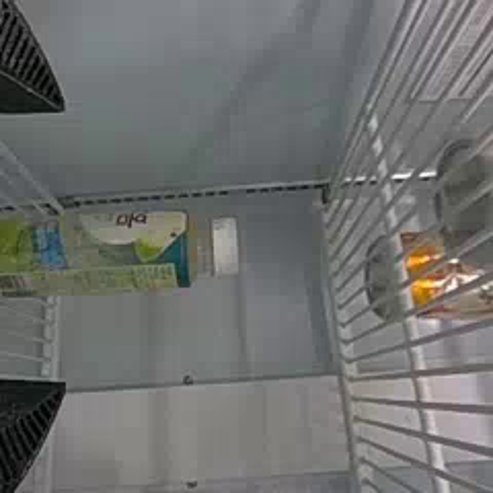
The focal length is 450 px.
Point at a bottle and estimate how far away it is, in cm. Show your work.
Location: (74, 253)
Endpoints: (100, 215), (104, 293)
Size in the image = sqrt((104 - 100)**2 + (293 - 215)**2) = 78 px
True size ~ 5.2 cm
Distance = focal length * true size / size in the image = 450 * 5.2 / 78 = 30.0 cm
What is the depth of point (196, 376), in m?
0.445
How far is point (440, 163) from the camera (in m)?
0.216
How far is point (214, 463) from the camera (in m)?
0.402
